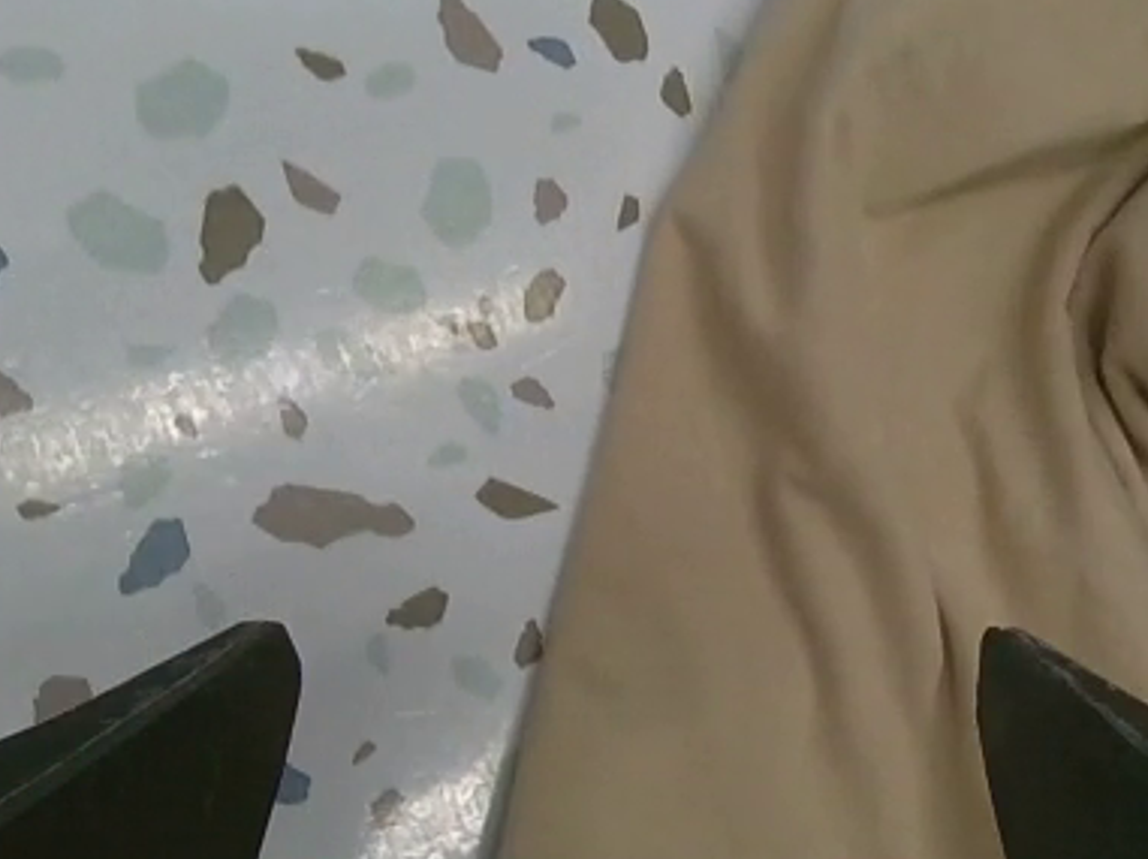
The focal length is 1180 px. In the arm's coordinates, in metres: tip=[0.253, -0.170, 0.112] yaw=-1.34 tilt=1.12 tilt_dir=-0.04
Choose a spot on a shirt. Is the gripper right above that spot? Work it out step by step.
Shirt: pixel (980, 417)
Where the gripper would land: (403, 668)
Gap right in the image: about 0.143 m
Gap up in the image: about 0.066 m
Image right, in the arm's axes = (cos(yaw), sin(yaw)) = (cos(-1.34), sin(-1.34)) = (0.229, -0.973)
Image up, in the arm's axes = (-sin(yaw), cos(yaw)) = (0.973, 0.229)
Move = gap right * image right + gap up * image up = 0.143 * (0.229, -0.973) + 0.066 * (0.973, 0.229) = (0.097, -0.124) m
New position = tip + move = (0.253, -0.170) + (0.097, -0.124) = (0.350, -0.294) m
Distance to move = sqrt(0.097^2 + (-0.124)^2) = 0.157 m
Lined up (within 0.02 m)? 0.157 >= 0.02, so no
